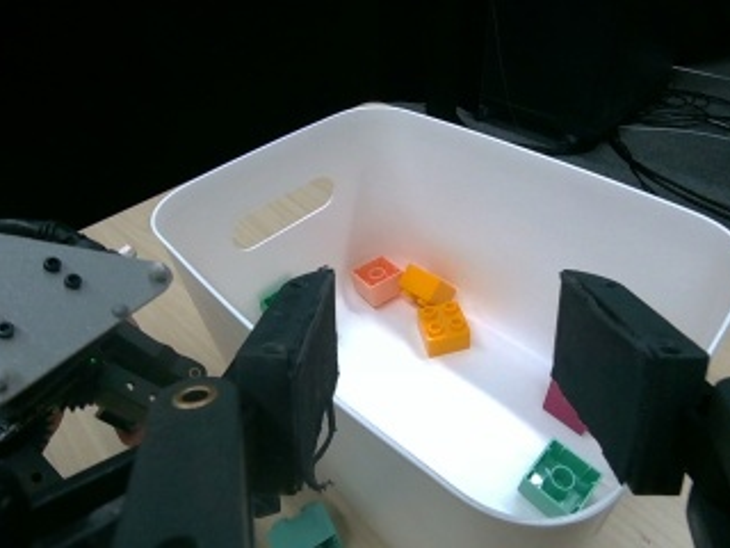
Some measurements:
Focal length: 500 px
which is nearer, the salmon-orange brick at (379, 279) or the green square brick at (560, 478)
green square brick

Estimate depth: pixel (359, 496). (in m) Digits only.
0.246

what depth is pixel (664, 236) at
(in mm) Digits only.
235

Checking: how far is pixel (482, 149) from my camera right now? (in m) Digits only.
0.300

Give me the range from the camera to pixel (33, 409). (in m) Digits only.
0.172

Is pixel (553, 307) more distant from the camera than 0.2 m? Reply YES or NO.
YES.

